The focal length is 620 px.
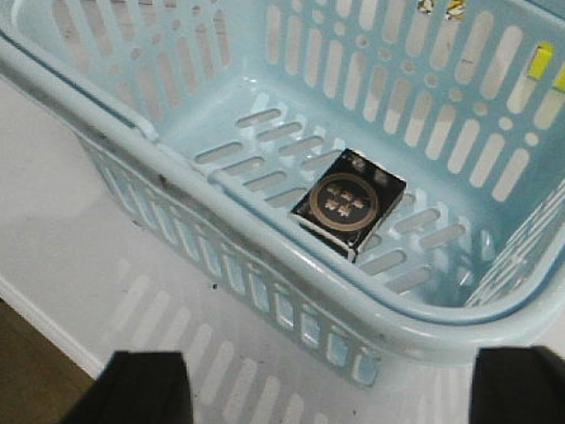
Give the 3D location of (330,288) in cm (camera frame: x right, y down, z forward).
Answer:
(1.8, 2.9, 23.1)

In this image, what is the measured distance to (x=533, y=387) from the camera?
95mm

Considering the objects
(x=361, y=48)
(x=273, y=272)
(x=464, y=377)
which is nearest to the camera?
(x=273, y=272)

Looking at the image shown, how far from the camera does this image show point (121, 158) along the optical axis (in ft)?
0.899

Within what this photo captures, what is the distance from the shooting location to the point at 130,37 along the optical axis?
16.33 inches

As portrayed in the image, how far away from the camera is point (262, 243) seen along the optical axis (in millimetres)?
243

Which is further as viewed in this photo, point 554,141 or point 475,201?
point 475,201

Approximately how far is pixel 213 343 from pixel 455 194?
20.6 cm

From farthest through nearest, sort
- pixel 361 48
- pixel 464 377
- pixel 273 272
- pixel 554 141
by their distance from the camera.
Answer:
1. pixel 361 48
2. pixel 464 377
3. pixel 554 141
4. pixel 273 272

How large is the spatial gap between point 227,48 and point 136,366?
41.5 centimetres

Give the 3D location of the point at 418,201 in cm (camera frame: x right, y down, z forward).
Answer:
(10.2, -0.8, 46.6)

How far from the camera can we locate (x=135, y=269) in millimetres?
438

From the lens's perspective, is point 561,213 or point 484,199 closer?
point 561,213

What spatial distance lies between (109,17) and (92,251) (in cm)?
15.9

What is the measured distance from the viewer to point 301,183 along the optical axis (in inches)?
18.53

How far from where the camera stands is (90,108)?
0.897 ft

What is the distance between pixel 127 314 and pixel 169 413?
0.338 metres

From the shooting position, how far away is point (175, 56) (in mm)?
450

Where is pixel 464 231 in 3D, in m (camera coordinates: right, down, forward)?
(0.133, 0.014, 0.453)

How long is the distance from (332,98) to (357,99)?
2.5 cm

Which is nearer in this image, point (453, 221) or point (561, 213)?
point (561, 213)

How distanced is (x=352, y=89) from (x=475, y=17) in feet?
0.412

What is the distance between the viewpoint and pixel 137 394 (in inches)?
3.82
